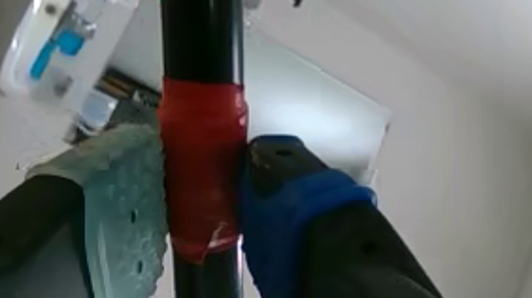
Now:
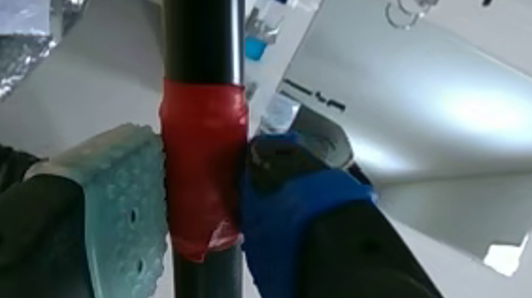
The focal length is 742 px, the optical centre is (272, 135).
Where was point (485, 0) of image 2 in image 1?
[296, 2]
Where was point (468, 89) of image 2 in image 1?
[285, 93]
